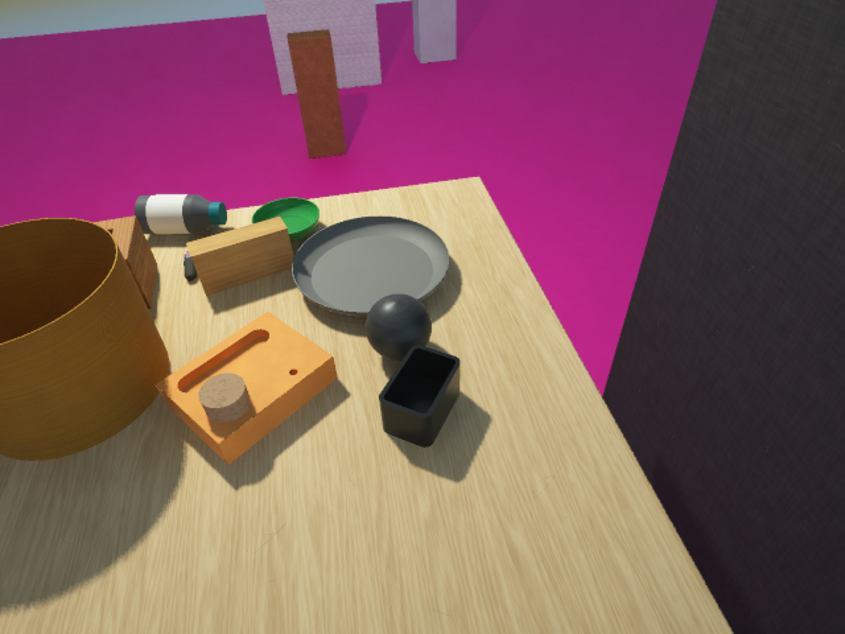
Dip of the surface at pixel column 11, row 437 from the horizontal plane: 89 degrees
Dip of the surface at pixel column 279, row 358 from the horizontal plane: 0 degrees
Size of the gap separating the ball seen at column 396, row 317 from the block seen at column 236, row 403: 1.5 inches
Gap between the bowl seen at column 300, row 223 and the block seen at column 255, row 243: 0.2 inches
